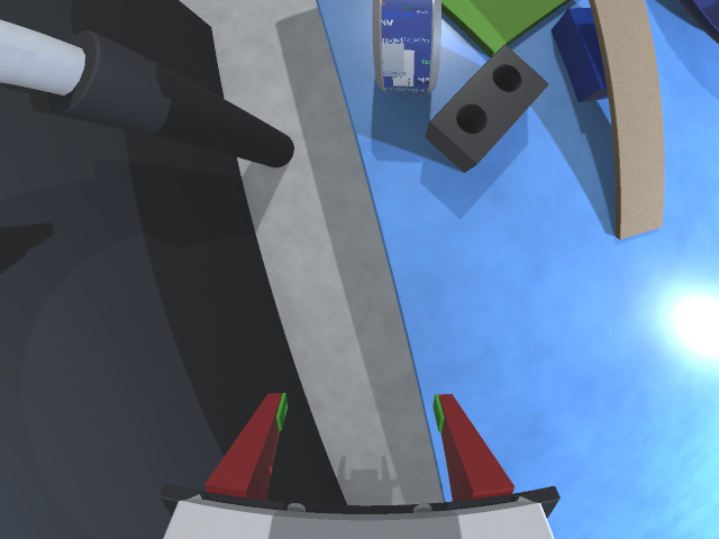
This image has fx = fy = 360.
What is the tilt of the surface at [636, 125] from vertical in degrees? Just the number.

70

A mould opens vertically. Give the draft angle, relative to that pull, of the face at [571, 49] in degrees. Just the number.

0

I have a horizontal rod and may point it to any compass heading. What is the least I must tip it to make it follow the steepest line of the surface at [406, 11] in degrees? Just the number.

17

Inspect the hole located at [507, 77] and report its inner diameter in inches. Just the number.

0.7

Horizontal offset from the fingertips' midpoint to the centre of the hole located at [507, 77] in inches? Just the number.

7.0

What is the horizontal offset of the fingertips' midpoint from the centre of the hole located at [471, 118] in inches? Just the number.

5.6

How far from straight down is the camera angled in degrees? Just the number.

12

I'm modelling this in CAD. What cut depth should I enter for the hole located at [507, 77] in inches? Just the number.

1.1

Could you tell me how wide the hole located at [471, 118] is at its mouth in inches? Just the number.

0.7

